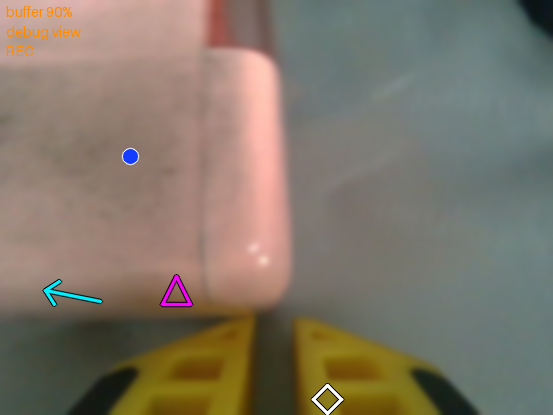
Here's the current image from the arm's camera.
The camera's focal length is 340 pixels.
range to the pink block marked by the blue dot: 7.7 cm
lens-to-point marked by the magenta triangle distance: 7.0 cm
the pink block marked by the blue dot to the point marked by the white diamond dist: 6.3 cm
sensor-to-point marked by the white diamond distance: 5.5 cm
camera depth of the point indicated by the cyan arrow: 6.9 cm
